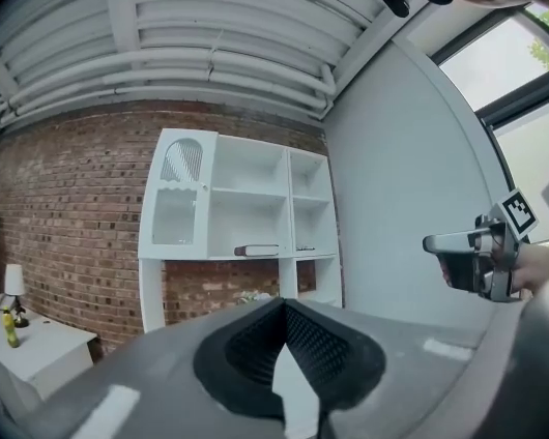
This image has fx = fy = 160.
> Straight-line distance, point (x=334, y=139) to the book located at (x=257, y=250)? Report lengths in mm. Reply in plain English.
A straight line from point (x=334, y=139) to the book located at (x=257, y=250) would be 1289mm long.
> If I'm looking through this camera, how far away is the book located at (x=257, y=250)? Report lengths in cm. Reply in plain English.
The book located at (x=257, y=250) appears at a camera distance of 66cm.
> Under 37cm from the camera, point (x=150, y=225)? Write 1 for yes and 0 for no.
0
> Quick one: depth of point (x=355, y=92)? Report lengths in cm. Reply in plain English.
The depth of point (x=355, y=92) is 102cm.
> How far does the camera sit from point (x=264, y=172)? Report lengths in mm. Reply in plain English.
The estimated depth of point (x=264, y=172) from the camera is 1055mm.
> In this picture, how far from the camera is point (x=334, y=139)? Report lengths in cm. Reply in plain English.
The distance between the lens and point (x=334, y=139) is 133cm.
